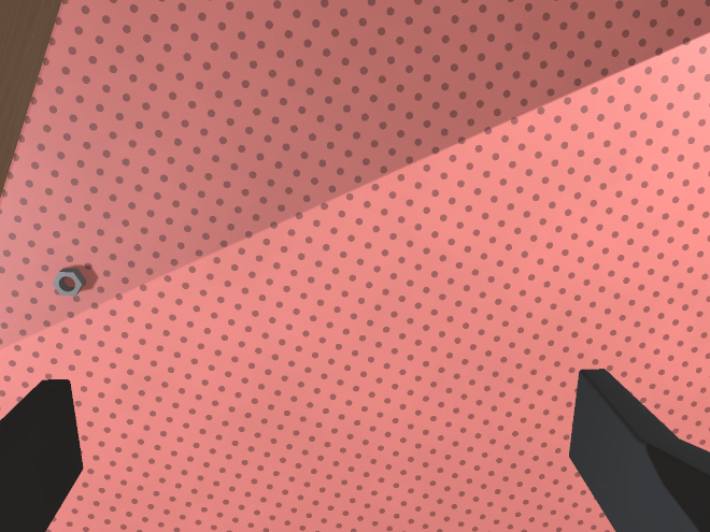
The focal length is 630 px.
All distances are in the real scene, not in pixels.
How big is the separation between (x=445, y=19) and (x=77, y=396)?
0.278 m

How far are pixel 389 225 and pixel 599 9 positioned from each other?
14.5 cm

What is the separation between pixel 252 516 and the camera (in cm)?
37.7

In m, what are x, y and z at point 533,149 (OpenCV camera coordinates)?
(0.091, -0.059, 0.319)

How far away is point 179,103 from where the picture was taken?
30.2cm

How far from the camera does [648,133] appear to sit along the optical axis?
0.319 m

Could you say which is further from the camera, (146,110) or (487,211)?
(487,211)

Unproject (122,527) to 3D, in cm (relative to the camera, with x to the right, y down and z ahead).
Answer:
(-13.9, 15.6, 37.4)

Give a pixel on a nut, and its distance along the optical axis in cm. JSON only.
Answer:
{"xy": [64, 286], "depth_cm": 32.4}

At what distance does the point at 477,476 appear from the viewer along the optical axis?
377mm

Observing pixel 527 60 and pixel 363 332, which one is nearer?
pixel 527 60

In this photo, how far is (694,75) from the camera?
0.312 m

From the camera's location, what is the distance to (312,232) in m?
0.325

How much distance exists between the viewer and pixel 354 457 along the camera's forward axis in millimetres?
369

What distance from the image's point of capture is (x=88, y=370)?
0.342m

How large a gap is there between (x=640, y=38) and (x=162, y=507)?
1.200 feet

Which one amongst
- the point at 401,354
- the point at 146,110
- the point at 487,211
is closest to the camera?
the point at 146,110

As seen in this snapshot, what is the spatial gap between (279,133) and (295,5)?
6.0cm
